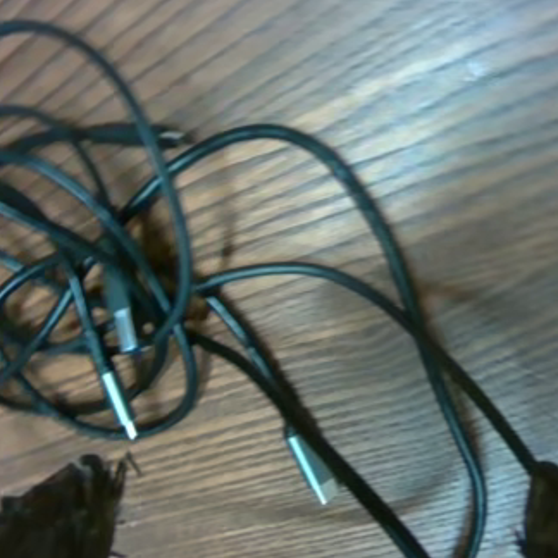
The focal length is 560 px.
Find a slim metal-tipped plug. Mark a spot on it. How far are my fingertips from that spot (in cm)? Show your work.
Where the fingertips would meet: pixel (327, 488), depth ≈ 9.5 cm
Slim metal-tipped plug: pixel (317, 474), depth ≈ 20.1 cm
Forward = object depth - fingertip depth = 20.1 - 9.5 = 10.6 cm
Right of the fingertips ≈ -0.4 cm
Down from the fingertips ≈ 3.4 cm
Distance = √(forward² + right² + down²) = √(10.6² + (-0.4)² + 3.4²) = 11.1 cm
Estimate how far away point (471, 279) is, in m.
0.177
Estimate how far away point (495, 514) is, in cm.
19.1
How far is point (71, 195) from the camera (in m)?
0.207
